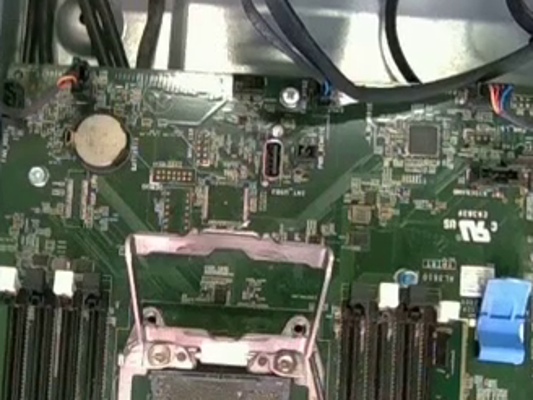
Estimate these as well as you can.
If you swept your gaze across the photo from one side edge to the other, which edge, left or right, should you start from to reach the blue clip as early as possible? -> Right
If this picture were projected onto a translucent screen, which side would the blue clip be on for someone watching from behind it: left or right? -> Left
